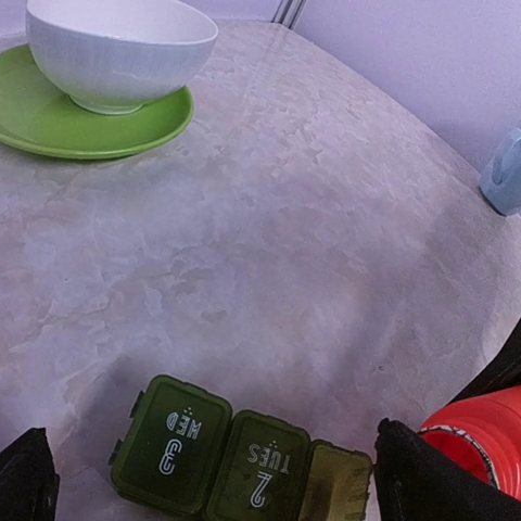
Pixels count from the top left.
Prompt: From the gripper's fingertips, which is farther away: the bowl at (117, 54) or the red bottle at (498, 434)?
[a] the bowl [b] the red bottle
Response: a

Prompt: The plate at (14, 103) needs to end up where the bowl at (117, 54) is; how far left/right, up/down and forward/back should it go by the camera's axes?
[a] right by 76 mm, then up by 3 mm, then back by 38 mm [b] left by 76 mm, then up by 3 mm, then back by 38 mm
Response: a

